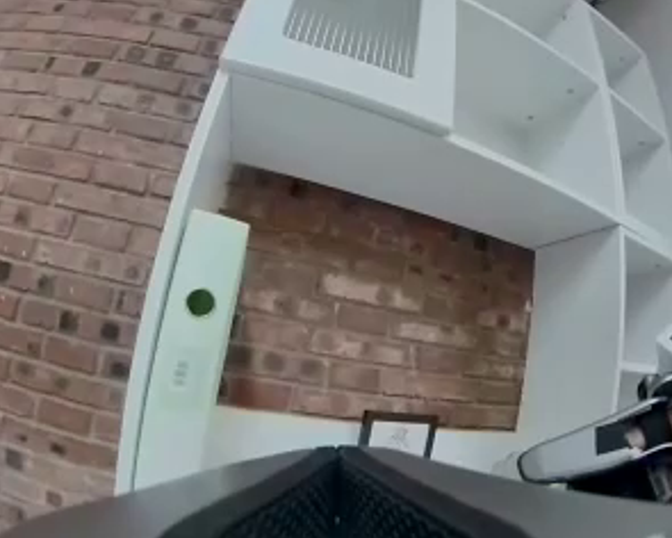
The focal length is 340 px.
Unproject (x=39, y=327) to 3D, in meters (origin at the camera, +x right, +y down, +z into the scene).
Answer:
(-0.556, 0.104, 0.524)

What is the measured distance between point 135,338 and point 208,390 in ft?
1.209

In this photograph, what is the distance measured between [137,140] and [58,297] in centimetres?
34.6

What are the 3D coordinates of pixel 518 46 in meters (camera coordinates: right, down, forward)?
(0.360, -0.446, 0.573)

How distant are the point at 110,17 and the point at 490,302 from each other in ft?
3.807

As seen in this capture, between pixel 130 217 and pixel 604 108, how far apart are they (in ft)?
3.255

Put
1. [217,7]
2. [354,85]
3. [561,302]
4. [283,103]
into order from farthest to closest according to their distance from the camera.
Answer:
[217,7] > [561,302] > [283,103] > [354,85]

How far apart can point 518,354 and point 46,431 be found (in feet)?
3.462

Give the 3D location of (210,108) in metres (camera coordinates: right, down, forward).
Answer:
(-0.141, -0.183, 0.359)

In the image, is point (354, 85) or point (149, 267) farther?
point (149, 267)

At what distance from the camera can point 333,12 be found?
0.414 m

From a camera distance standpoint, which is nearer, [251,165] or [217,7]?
[251,165]

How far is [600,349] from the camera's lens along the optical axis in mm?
521

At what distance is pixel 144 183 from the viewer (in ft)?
2.026

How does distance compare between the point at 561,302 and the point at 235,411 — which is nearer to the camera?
the point at 235,411

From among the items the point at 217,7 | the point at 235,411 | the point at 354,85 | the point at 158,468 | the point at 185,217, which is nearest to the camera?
the point at 158,468

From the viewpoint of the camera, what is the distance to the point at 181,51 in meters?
0.675

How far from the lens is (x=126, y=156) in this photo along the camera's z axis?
2.016 ft

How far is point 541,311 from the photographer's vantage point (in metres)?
0.686

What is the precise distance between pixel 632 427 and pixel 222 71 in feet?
1.673

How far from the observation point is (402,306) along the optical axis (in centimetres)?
72.3

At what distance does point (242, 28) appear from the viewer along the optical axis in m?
0.367

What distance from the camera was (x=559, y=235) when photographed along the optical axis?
649 mm
